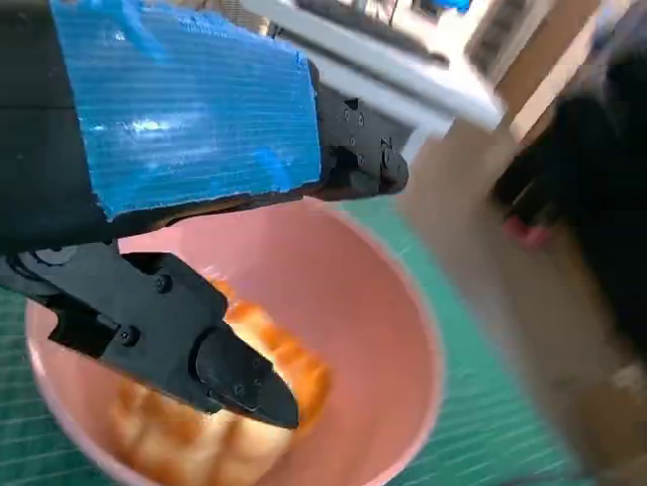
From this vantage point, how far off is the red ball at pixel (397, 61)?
The camera can't see the red ball from here.

How far does the spot at pixel (152, 451) sit from the spot at pixel (518, 41)?
4348 mm

Quick check: how far is the bowl at pixel (374, 324) from the spot at pixel (539, 28)?
4114 mm

